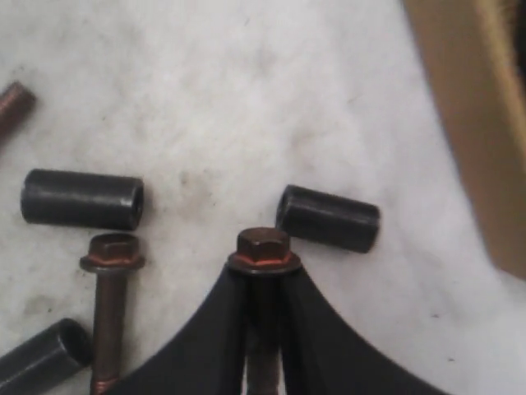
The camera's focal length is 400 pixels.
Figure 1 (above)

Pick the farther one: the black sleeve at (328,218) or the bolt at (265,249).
That would be the black sleeve.
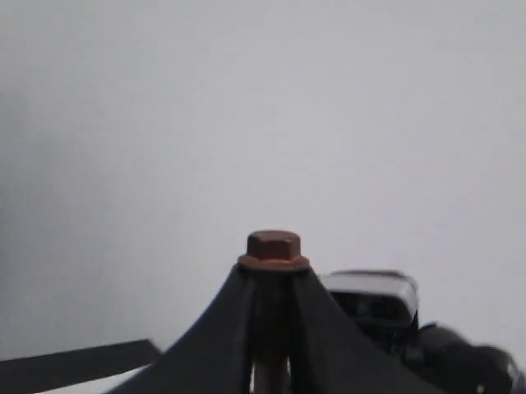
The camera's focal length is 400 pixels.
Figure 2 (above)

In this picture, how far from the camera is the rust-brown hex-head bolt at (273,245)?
About 0.105 metres from the camera.
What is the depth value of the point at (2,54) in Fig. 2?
0.750 metres, roughly.
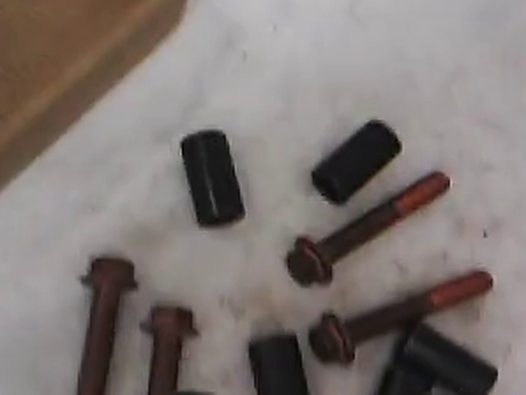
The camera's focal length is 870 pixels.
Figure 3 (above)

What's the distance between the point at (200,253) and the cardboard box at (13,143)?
That's roughly 0.077 metres.
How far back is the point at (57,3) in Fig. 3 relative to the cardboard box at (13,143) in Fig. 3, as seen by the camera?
Something like 0.048 metres.
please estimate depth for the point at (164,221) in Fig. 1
I'd estimate 0.144 metres.
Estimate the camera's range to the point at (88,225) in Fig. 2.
Close to 0.777 metres.
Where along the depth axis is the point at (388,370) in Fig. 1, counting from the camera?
Around 0.066 metres.
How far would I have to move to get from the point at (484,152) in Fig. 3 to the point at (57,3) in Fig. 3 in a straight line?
Roughly 0.184 metres in a straight line.
